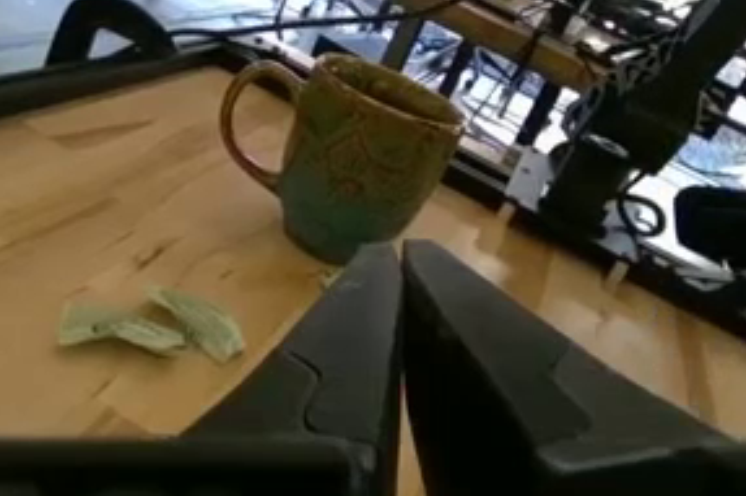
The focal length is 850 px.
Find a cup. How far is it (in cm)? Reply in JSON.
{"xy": [373, 133], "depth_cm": 49.9}
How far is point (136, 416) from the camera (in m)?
0.345
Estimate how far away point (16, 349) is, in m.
0.352
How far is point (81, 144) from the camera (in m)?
0.547
